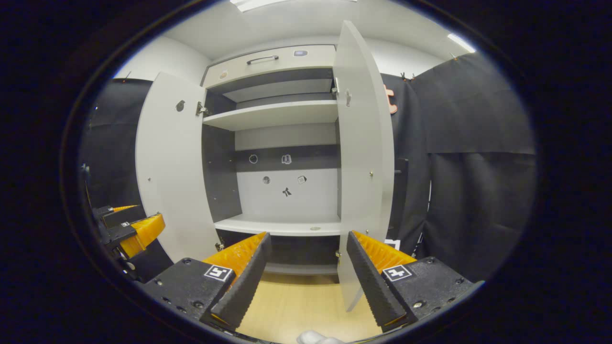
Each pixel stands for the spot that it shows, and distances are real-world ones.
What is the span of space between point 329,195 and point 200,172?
1.923 ft

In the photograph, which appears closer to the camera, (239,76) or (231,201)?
(239,76)

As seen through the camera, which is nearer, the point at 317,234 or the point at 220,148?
the point at 317,234

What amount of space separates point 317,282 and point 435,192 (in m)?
1.034

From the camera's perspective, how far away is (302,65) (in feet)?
1.215

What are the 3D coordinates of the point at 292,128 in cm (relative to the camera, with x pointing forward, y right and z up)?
(70.1, -7.2, 25.8)

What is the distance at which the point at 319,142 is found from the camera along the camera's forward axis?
702 millimetres

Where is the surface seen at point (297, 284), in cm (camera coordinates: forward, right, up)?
(57.2, -4.7, -60.2)

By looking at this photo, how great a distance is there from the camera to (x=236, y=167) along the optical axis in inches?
29.80

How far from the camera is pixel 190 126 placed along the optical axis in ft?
1.254

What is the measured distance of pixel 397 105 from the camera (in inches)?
33.86

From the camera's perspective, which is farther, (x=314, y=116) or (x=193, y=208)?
(x=314, y=116)

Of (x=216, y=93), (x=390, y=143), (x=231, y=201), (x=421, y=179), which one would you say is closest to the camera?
(x=390, y=143)

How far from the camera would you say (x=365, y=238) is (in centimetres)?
12.6

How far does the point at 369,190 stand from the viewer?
19.1 cm

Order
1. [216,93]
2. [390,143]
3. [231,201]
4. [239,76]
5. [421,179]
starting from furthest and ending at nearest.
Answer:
[421,179], [231,201], [216,93], [239,76], [390,143]

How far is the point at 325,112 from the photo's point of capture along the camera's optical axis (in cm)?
49.3

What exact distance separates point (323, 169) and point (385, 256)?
2.110 ft

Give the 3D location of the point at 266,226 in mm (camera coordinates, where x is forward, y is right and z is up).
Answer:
(551, -158, -224)

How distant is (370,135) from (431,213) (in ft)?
3.903

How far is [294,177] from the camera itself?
74.4 centimetres

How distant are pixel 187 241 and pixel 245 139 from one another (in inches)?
23.66

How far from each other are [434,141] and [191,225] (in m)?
1.427
